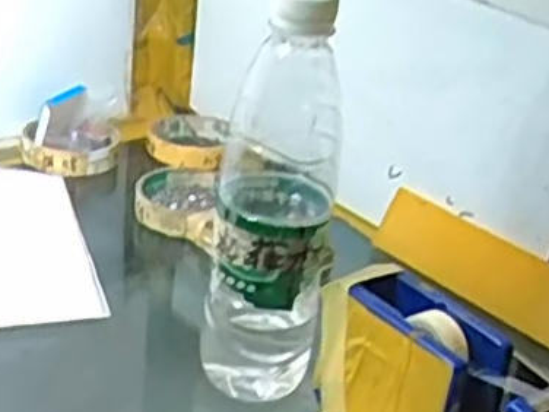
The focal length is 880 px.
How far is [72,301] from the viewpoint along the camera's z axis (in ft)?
1.873

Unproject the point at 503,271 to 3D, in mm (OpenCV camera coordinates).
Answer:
(161, 46, 620)

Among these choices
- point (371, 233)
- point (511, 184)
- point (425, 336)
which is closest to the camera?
point (425, 336)

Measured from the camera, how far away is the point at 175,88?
90.6cm

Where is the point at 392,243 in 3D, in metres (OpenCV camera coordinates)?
(0.093, 0.029, 0.694)

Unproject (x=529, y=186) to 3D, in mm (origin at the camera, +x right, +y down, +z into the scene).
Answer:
(175, -14, 605)

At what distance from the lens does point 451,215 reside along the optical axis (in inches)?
26.01

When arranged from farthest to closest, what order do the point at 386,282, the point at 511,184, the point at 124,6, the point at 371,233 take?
the point at 124,6, the point at 371,233, the point at 511,184, the point at 386,282

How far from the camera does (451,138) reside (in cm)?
65.1

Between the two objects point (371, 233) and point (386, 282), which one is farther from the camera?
point (371, 233)

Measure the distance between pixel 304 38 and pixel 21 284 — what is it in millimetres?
275

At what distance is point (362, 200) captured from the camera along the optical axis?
74.1 cm

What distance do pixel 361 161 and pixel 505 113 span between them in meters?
0.155

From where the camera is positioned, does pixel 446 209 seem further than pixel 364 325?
Yes

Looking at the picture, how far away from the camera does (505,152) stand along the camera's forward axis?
61.5 cm

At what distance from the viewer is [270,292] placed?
0.467 m

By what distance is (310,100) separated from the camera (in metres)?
0.463

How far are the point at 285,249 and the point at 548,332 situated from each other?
23.2 cm

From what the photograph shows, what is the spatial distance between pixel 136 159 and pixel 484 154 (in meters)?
0.399

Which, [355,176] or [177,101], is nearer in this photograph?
[355,176]

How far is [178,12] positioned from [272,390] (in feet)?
1.544

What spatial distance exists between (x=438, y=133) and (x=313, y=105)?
222 mm

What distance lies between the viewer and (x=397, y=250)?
2.257 ft
